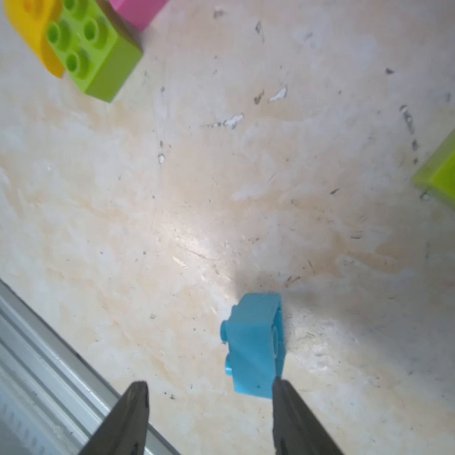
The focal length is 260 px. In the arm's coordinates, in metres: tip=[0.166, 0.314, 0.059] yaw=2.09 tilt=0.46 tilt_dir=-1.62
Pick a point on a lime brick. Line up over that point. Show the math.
Lime brick: at (96, 49)
Going straight down, the gripper lands at: (228, 358)
Offset right in the image ≈ -0.071 m
Offset up in the image ≈ 0.125 m
Image right, in the arm's axes = (cos(yaw), sin(yaw)) = (cos(2.09), sin(2.09)) = (-0.496, 0.868)
Image up, in the arm's axes = (-sin(yaw), cos(yaw)) = (-0.868, -0.496)
Move = offset right × image right + offset up × image up = -0.071 × (-0.496, 0.868) + 0.125 × (-0.868, -0.496) = (-0.073, -0.124) m
Goal = tip + move = (0.166, 0.314) + (-0.073, -0.124) = (0.093, 0.190) m
Length of the move = √((-0.073)² + (-0.124)²) = 0.144 m
Already lined up (within 0.02 m)? 0.144 ≥ 0.02, so no
